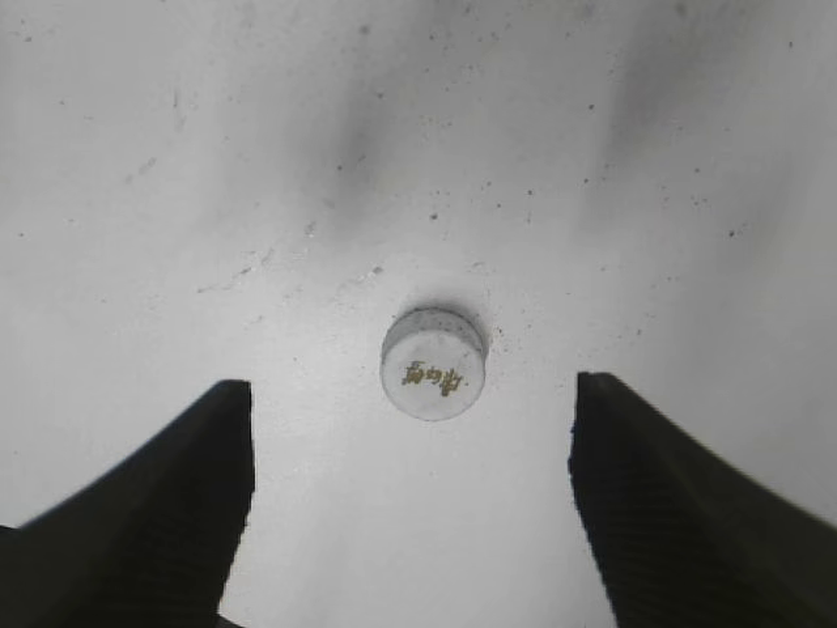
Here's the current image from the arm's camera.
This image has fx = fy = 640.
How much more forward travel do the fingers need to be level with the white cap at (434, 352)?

I'd say 43 mm.

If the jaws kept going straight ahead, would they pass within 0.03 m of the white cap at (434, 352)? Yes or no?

yes

